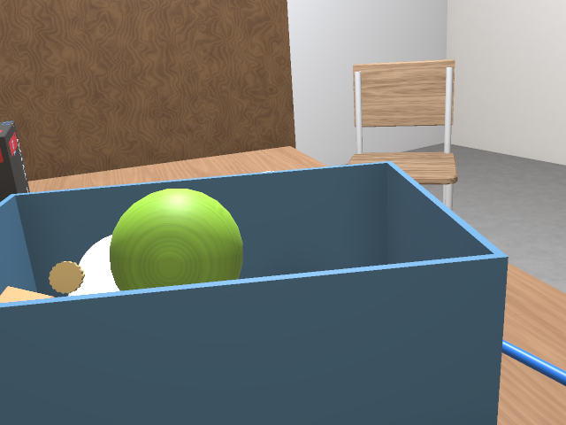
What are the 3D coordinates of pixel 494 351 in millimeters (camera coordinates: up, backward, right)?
(-69, -275, 105)

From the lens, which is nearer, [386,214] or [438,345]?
[438,345]

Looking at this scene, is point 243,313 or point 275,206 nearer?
point 243,313

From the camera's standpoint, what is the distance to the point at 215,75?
1.03m

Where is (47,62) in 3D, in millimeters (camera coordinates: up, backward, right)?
(253, -936, -398)

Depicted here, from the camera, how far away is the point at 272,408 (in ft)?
0.90

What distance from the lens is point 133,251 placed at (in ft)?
0.96

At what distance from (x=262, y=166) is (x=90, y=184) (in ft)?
0.95

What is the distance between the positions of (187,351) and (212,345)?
1.2cm

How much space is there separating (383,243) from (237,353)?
0.23m

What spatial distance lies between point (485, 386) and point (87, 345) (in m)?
0.20

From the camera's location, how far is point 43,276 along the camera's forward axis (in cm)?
44.8

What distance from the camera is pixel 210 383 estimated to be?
0.874 ft

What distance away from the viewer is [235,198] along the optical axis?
442mm

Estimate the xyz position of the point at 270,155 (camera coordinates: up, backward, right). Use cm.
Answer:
(10.8, -104.7, -2.4)

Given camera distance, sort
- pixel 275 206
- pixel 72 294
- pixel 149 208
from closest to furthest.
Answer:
pixel 149 208 < pixel 72 294 < pixel 275 206

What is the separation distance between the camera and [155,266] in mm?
290

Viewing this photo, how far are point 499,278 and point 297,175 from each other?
209 mm

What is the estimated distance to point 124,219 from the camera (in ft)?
1.00

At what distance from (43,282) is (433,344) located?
322 mm

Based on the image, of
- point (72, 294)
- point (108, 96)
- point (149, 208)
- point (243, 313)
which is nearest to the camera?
point (243, 313)

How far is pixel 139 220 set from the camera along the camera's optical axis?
297 mm

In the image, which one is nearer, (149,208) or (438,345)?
(438,345)
